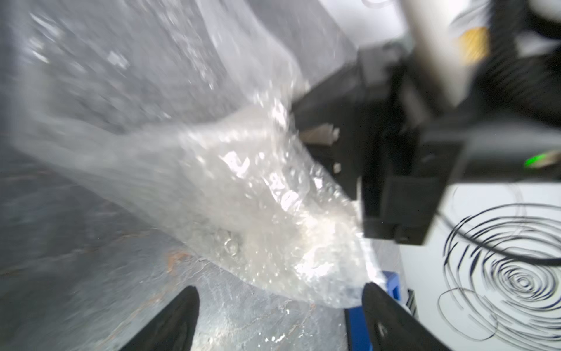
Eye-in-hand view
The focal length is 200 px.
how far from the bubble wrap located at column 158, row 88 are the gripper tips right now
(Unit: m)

0.153 m in a straight line.

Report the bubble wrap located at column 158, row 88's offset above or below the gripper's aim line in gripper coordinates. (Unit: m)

Go 0.077 m up.

